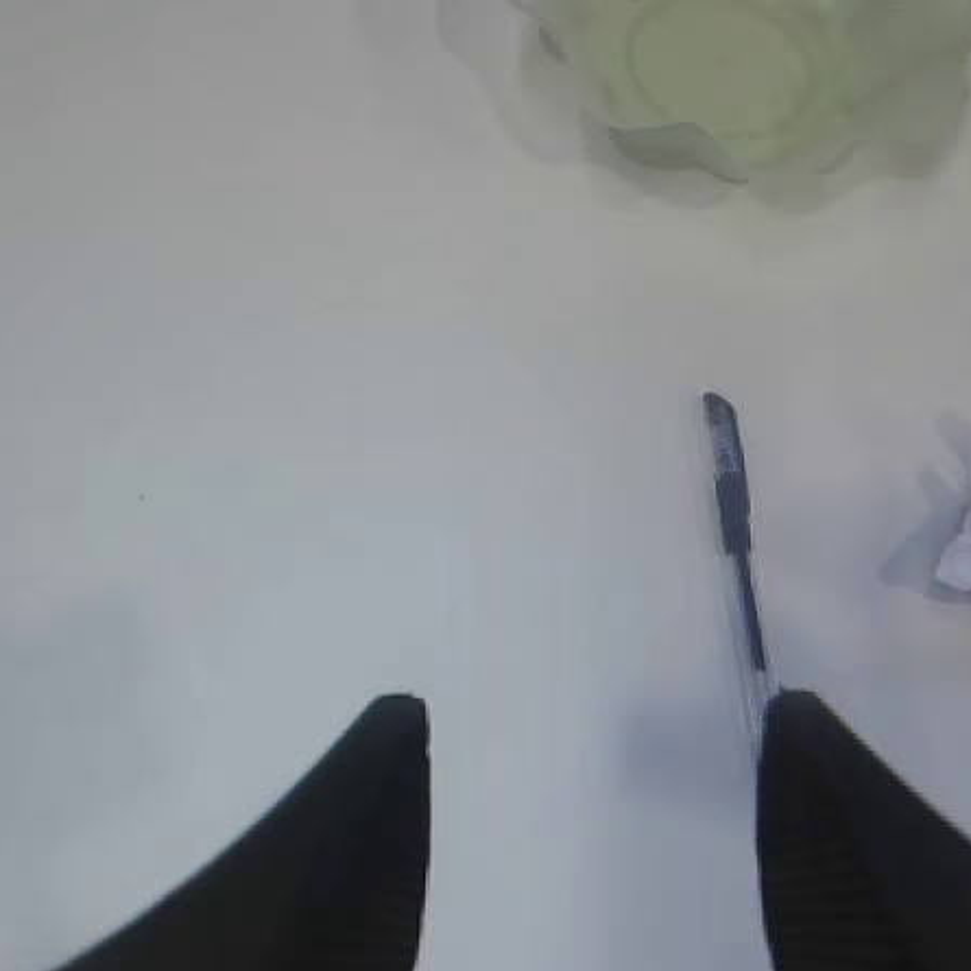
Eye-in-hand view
[request] What is the depth gap between the gripper fingertips and the pen seen at (729,513), along the approach direction only (inches)? A rough figure will do. Number only.
[reply] 11
[request] Where is the pen seen at (729,513) left-right relative to the gripper fingers, and how far (inches)? A rough figure will do. Number only. Count left as positive.
[reply] -2
